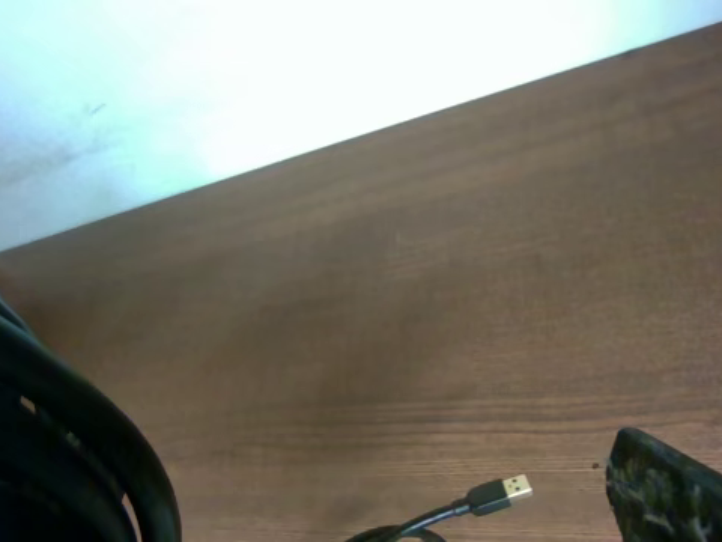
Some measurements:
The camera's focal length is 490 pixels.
camera-to-surface at (121, 348) minus camera-to-surface at (274, 499)? Roughly is fine. -> Just about 21 centimetres.
Are the camera and the surface at (567, 219) separated by more than 100 centimetres? True or false? -> false
i need the depth for the surface at (464, 315)
Roughly is fine. -> About 45 centimetres from the camera.
Depth of the surface at (718, 194) from the viewer? Roughly is fine. -> Its depth is about 41 centimetres.
Tell me how far into the scene the surface at (321, 428) sits, measured from the camera. Roughly is fine. -> Estimated at 45 centimetres.
What distance is there between the surface at (567, 219) and the surface at (321, 428)? Roughly is fine. -> About 30 centimetres.
distance camera the surface at (303, 372)
Roughly is fine. -> Maybe 49 centimetres.
